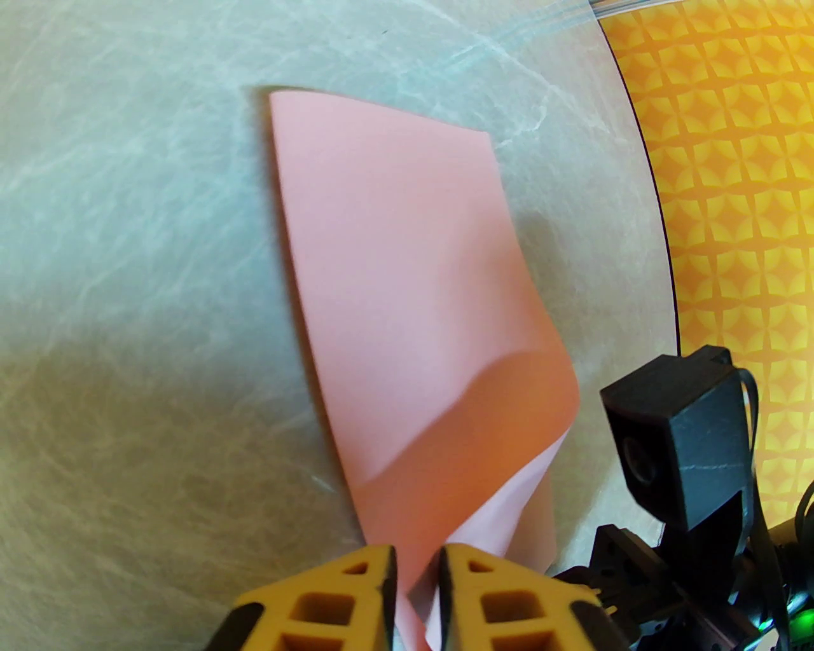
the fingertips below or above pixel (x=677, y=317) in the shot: Below.
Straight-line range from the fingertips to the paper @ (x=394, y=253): 0.072 m.
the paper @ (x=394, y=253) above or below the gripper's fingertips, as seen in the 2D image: Above.
